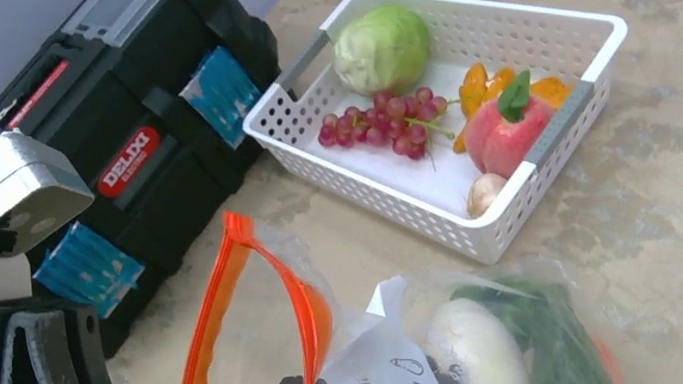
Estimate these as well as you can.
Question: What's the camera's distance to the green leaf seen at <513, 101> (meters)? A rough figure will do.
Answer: I'd say 0.41 m.

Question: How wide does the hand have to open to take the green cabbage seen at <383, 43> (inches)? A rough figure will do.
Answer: Best guess: 4 in.

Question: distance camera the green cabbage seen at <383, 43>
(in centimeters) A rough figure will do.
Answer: About 49 cm from the camera.

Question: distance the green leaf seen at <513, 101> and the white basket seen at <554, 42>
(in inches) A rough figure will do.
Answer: Straight line: 3 in.

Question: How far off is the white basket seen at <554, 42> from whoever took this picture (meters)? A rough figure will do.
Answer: Roughly 0.44 m from the viewpoint.

